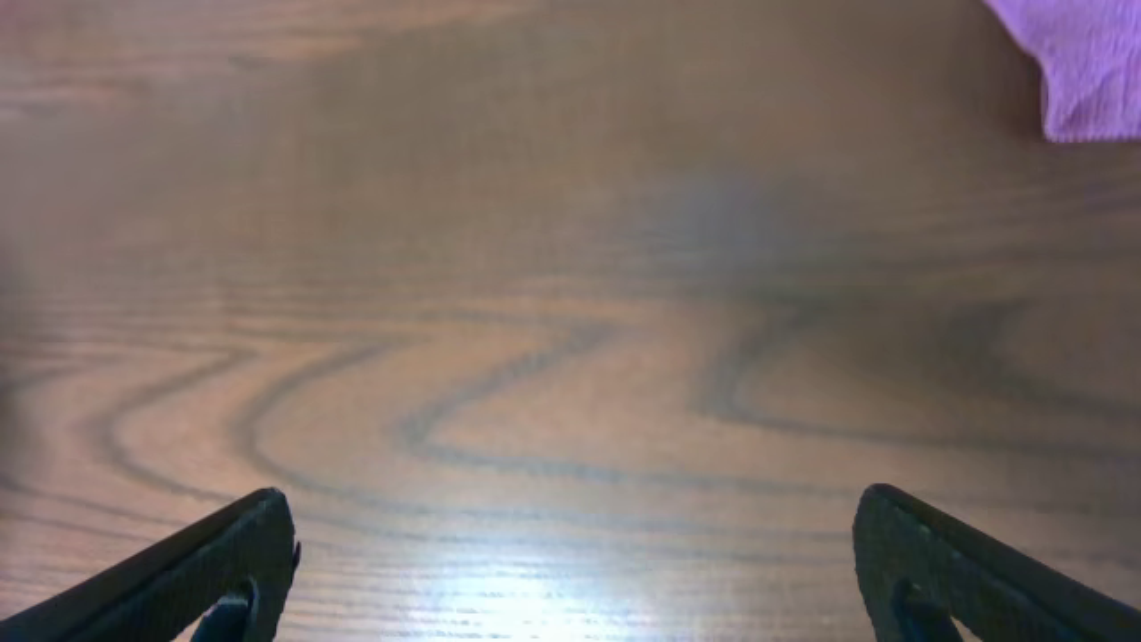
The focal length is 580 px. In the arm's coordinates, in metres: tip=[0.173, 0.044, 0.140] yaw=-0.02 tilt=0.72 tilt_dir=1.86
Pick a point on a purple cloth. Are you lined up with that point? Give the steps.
Purple cloth: pixel (1079, 34)
Where the gripper would land if lowered straight down: (661, 494)
Error right in the image ≈ 0.164 m
Error up in the image ≈ 0.169 m
Image right, in the arm's axes = (cos(yaw), sin(yaw)) = (cos(-0.02), sin(-0.02)) = (1.000, -0.020)
Image up, in the arm's axes = (-sin(yaw), cos(yaw)) = (0.020, 1.000)
Move = error right × image right + error up × image up = 0.164 × (1.000, -0.020) + 0.169 × (0.020, 1.000) = (0.167, 0.166) m
New position = tip + move = (0.173, 0.044) + (0.167, 0.166) = (0.340, 0.210) m
Length of the move = √(0.167² + 0.166²) = 0.235 m
Lined up (within 0.02 m)? 0.235 ≥ 0.02, so no
